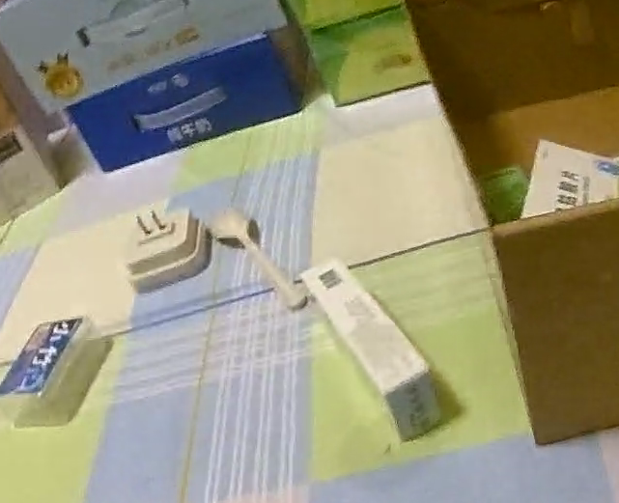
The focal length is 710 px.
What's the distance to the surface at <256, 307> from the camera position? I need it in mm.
494mm
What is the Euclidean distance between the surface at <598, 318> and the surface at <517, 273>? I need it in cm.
4.4cm
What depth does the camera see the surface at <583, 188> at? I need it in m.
0.346m
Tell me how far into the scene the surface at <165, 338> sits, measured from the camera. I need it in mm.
502mm
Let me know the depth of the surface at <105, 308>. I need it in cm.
55.8cm
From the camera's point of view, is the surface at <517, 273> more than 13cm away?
yep
